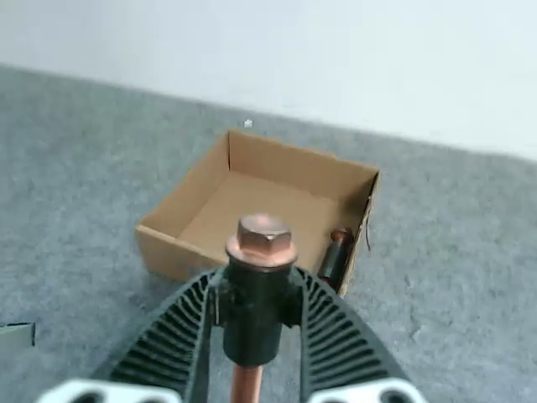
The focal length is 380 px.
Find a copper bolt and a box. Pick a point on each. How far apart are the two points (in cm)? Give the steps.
Copper bolt: at (262, 243), depth ≈ 9.9 cm
Box: at (248, 174), depth ≈ 39.6 cm
Difference in the image plane ≈ 4.8 cm
Depth difference = 39.6 - 9.9 = 29.7 cm
Straight-line distance = √(difference in the image plane² + depth difference²) = √(4.8² + 29.7²) = 30.1 cm
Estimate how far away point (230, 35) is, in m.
0.45
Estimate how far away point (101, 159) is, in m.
0.42
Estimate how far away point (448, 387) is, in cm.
25.2
